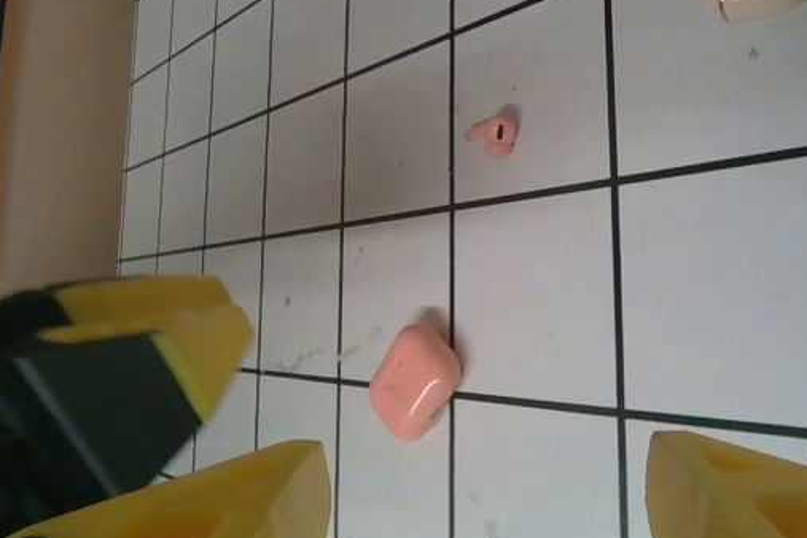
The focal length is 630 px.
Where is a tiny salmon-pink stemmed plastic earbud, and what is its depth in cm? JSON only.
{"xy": [497, 131], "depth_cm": 31.2}
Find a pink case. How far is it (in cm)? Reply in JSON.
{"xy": [416, 381], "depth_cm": 32.3}
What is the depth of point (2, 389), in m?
0.182
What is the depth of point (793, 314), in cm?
22.5
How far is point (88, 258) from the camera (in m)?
0.724
